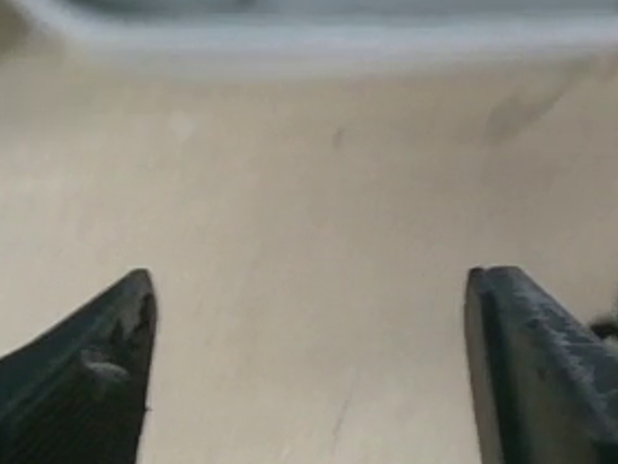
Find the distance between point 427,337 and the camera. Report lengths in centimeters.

33.7cm

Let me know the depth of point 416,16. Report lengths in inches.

12.7in

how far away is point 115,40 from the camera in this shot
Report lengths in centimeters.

23.9cm

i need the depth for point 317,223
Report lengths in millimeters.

330mm

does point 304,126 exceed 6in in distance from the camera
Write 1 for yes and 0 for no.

1

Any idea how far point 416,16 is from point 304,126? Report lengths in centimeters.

5.5cm

